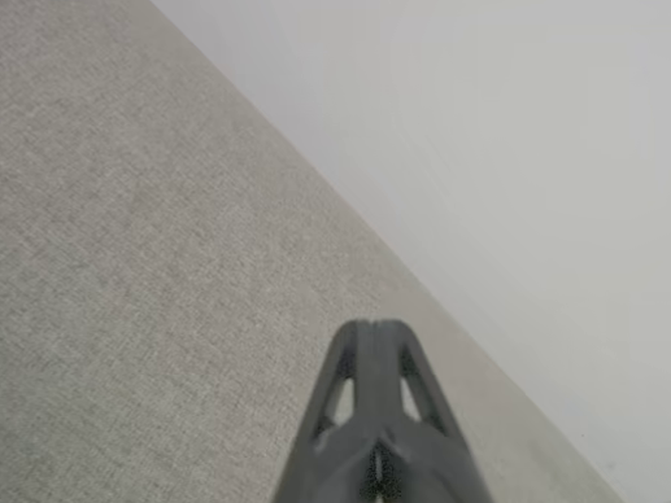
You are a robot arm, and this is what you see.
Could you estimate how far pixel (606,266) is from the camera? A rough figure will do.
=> Somewhere near 64cm.
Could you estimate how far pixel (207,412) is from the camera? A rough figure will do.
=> Somewhere near 23cm.
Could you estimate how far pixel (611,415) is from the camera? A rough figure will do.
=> Somewhere near 76cm.
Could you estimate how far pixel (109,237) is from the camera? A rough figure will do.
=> Somewhere near 24cm.
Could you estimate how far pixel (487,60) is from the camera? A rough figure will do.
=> Somewhere near 55cm.
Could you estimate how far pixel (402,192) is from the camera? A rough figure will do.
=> Somewhere near 63cm.
